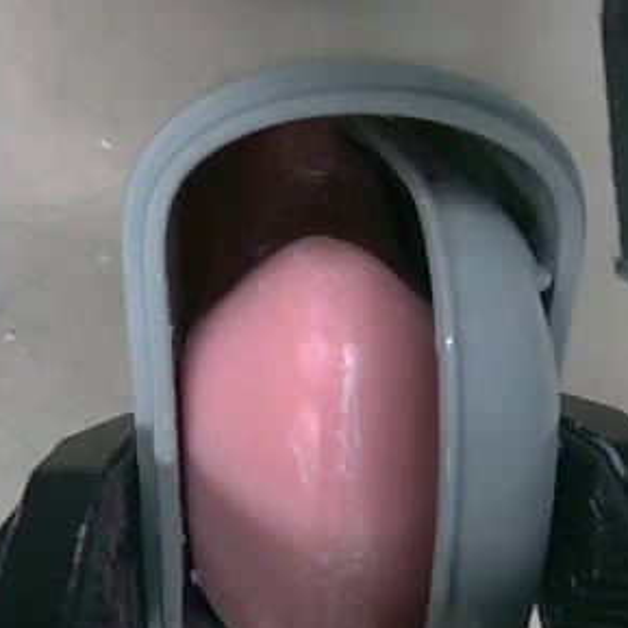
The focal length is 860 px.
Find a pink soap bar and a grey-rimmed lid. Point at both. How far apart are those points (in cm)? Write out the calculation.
Pink soap bar: at (309, 370), depth: about 6.9 cm
Grey-rimmed lid: at (492, 181), depth: about 8.1 cm
Difference across the image: about 2.5 cm
Depth difference = 8.1 - 6.9 = 1.2 cm
Total distance = sqrt(difference across the image^2 + depth difference^2) = sqrt(2.5^2 + 1.2^2) = 2.8 cm
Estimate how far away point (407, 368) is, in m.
0.070
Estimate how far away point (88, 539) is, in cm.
6.8
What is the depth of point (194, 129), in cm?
7.3
